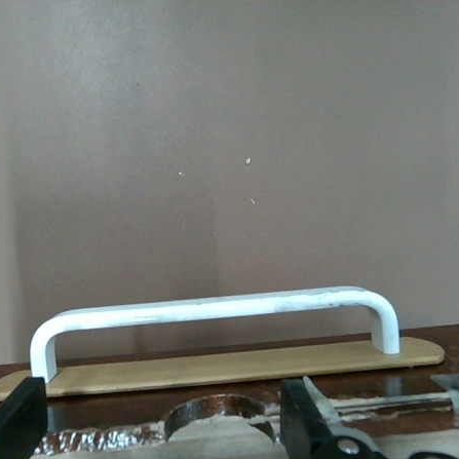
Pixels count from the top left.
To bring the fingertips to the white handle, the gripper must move 0.02 m to the right, 0.03 m up and 0.03 m forward.
